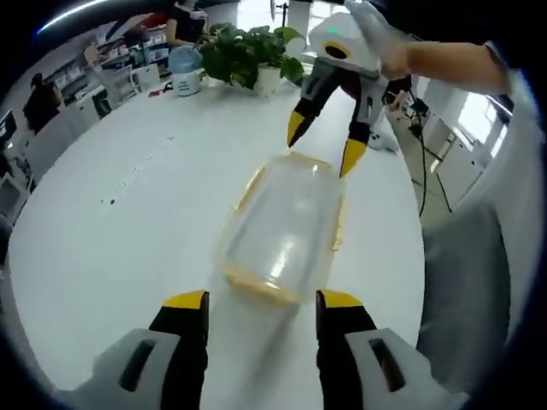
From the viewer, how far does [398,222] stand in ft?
0.958

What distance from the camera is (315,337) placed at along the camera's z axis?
0.563 feet

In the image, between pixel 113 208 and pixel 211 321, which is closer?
pixel 211 321

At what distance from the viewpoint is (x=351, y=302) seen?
0.084 m

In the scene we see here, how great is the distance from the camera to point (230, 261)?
21.2cm

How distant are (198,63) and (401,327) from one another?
90.8cm

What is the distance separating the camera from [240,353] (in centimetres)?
15.1

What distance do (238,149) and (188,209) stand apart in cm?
16.7

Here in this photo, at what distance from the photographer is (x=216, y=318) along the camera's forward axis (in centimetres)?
17.4

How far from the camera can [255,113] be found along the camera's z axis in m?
0.463

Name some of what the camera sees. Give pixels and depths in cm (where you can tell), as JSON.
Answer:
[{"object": "potted plant", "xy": [252, 55], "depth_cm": 39.7}, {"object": "white table", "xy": [127, 214], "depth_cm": 23.6}, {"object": "pale blue jug", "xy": [185, 70], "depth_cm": 47.3}, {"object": "clear plastic food container", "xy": [286, 227]}, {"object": "grey chair", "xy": [467, 291]}]

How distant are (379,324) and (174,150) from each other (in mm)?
488

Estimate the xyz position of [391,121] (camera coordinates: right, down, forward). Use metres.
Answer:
(2.246, -1.582, 2.648)

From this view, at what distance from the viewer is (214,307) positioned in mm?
183

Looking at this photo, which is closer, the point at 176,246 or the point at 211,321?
the point at 211,321

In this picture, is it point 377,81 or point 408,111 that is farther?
point 408,111

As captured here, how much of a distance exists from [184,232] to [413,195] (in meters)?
0.485

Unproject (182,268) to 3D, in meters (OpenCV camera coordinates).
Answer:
(-0.117, 0.082, 0.204)
